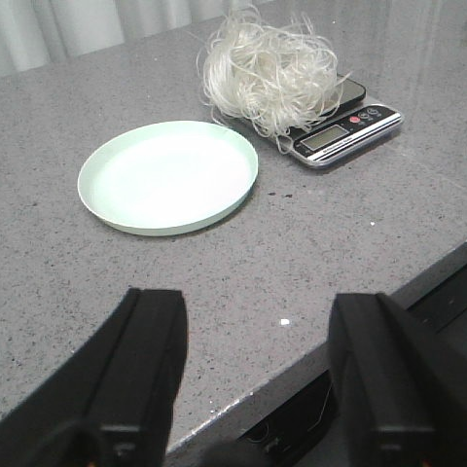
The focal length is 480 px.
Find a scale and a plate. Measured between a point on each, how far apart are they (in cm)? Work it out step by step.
Scale: at (361, 121), depth ≈ 54.3 cm
Plate: at (170, 177), depth ≈ 50.4 cm
Gap in the image plane ≈ 22.0 cm
Depth gap = 54.3 − 50.4 = 3.9 cm
Distance = √(gap in the image plane² + depth gap²) = √(22.0² + 3.9²) = 22.3 cm
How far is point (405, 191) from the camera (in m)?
0.48
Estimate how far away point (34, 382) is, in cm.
33.8
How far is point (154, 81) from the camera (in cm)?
69.1
